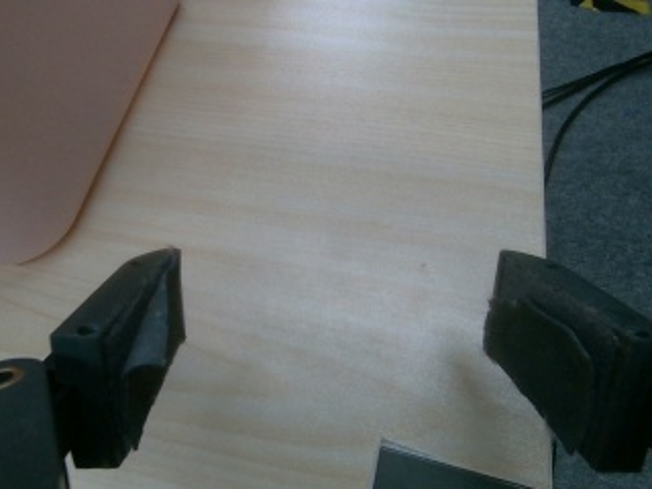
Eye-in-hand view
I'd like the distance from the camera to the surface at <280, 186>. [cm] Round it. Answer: 15 centimeters
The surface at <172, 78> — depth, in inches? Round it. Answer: 7 inches
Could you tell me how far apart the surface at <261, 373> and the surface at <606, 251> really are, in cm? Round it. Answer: 82 centimeters
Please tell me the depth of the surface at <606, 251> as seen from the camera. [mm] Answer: 774 millimeters
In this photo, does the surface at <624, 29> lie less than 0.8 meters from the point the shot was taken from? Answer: no
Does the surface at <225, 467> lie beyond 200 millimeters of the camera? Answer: no
